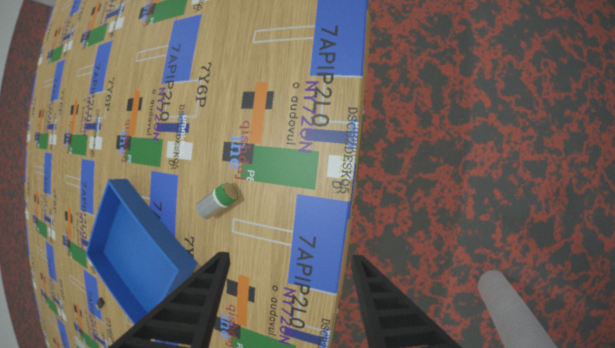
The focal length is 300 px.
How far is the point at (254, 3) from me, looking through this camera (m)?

Its depth is about 0.356 m.

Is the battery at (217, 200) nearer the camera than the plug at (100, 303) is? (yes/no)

yes

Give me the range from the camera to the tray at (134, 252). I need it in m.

The camera is 0.433 m from the tray at (134, 252).

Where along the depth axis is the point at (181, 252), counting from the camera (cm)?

That's 38.2 cm.

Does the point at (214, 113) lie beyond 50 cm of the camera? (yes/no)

no

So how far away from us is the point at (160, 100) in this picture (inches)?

16.2 in from the camera.

